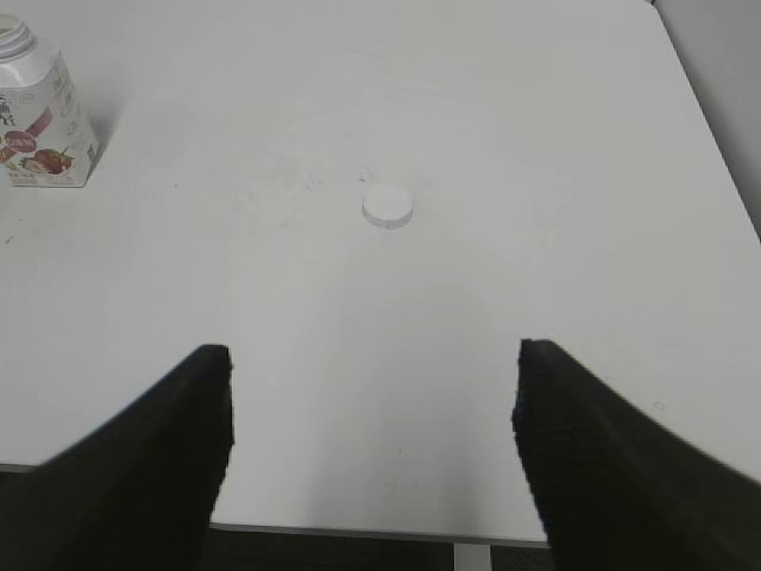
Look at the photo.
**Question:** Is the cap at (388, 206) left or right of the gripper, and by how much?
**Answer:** Right: 0.014 m.

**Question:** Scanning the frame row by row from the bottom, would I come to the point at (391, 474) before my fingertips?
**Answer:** Yes.

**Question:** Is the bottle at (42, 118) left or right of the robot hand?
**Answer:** Left.

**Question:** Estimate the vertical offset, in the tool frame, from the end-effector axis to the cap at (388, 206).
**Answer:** Down: 0.071 m.

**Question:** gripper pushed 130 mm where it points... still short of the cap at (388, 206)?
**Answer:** Yes.

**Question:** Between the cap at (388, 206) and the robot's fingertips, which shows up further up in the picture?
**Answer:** The cap at (388, 206).

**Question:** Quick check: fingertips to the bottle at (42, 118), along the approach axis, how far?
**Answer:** Roughly 0.303 m.

